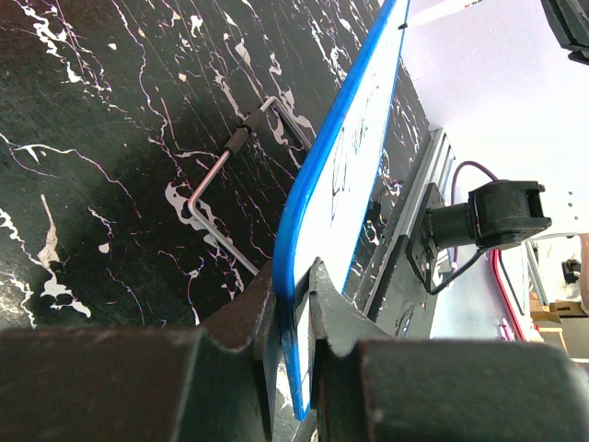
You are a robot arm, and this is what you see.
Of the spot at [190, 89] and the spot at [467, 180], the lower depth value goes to the spot at [190, 89].
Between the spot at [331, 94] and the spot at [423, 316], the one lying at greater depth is the spot at [423, 316].
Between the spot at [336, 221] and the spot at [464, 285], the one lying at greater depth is the spot at [464, 285].
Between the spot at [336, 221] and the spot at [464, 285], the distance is 57.2 centimeters.
